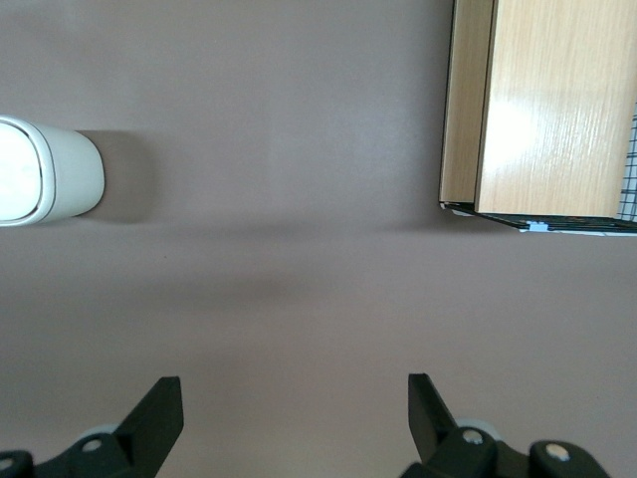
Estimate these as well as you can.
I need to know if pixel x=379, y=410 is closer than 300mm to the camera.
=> nope
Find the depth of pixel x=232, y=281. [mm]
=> ~605mm
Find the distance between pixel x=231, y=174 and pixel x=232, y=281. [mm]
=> ~166mm
